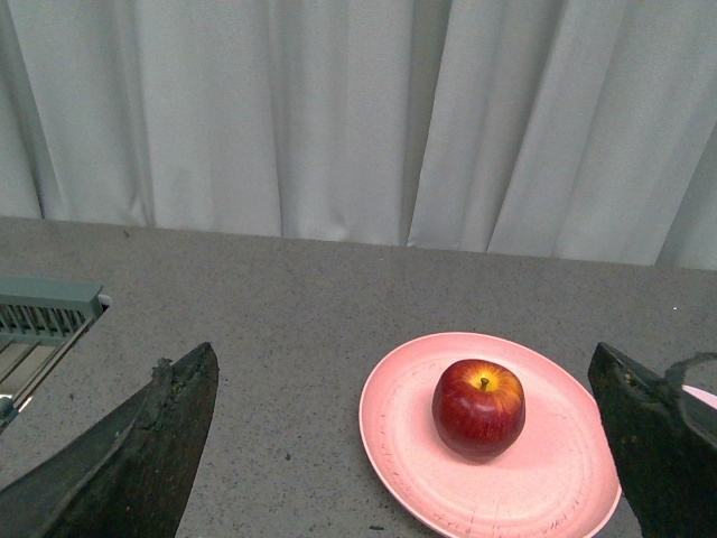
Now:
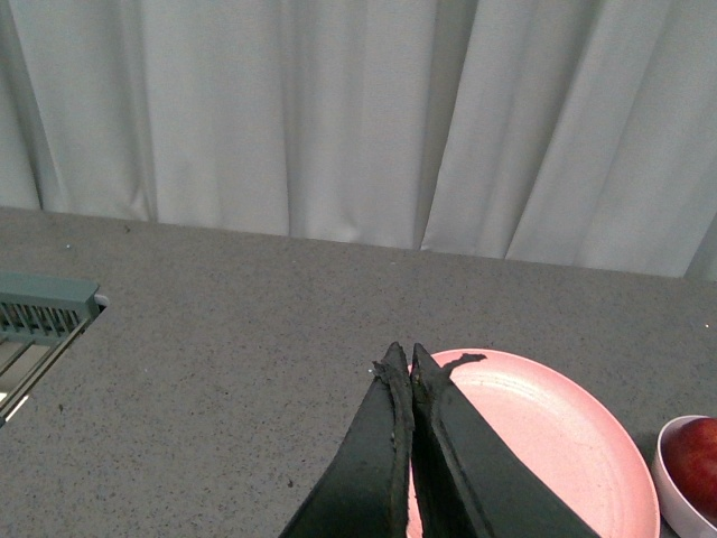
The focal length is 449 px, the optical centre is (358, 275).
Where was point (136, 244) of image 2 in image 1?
[135, 248]
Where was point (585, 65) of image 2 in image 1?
[551, 69]
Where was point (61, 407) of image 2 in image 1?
[71, 396]
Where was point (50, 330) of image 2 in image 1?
[56, 331]
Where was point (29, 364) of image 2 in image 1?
[37, 362]
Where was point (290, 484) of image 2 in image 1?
[288, 457]
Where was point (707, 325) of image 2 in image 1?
[675, 307]
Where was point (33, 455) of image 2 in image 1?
[47, 439]
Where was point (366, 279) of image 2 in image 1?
[356, 274]
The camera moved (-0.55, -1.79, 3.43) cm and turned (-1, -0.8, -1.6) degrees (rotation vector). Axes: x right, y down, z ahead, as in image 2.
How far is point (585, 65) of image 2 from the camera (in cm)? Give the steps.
Match in image 1: (551, 69)
Lens distortion: small
Corrected for the turn = (551, 69) rotated by (1, 0.8, 1.6) degrees = (566, 64)
Parallax in x = 566 − 585 = -19 px
Pixels from centre = 566 − 358 = 208 px
Depth = (focal length × move right − pixels from centre × move ahead) / parallax = (449 × (-0.55) − 208 × 3.43) / (-19) = (-246.95 − 713.44) / (-19) = -960.39 / (-19) = 50.5 cm
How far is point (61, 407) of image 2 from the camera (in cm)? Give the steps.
Match in image 1: (71, 396)
Lens distortion: small
Corrected for the turn = (71, 396) rotated by (1, 0.8, 1.6) degrees = (78, 379)
Parallax in y = 379 − 407 = -28 px
Pixels from centre = 379 − 275 = 104 px
Depth = (focal length × move down − pixels from centre × move ahead) / parallax = (449 × (-1.79) − 104 × 3.43) / (-28) = (-803.71 − 356.72) / (-28) = -1160.43 / (-28) = 41.4 cm
